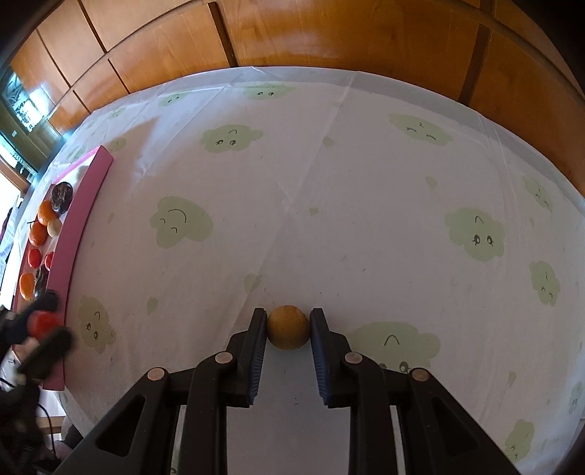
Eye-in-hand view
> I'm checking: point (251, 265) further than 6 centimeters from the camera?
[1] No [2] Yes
[2] Yes
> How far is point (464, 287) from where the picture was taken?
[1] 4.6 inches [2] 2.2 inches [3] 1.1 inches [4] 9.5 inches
[1] 4.6 inches
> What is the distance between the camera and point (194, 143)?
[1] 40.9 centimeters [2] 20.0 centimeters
[2] 20.0 centimeters
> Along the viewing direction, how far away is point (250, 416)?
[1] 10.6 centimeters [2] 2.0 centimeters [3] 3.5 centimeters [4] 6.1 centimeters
[1] 10.6 centimeters
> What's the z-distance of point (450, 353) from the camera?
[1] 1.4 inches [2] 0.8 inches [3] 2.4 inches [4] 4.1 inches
[4] 4.1 inches
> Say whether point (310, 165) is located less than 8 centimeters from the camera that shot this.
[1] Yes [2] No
[2] No
